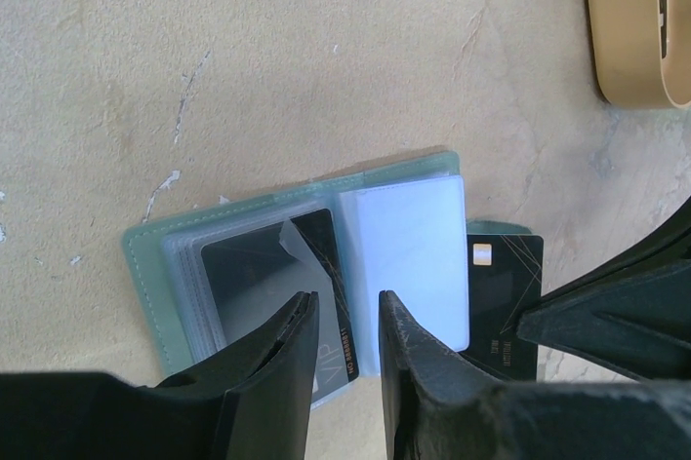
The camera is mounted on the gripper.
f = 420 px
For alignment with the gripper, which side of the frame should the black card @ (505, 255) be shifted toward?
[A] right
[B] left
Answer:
[B]
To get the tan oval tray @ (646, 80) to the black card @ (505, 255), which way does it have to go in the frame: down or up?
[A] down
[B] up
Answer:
[A]
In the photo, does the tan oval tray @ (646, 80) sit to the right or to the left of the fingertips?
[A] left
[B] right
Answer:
[B]
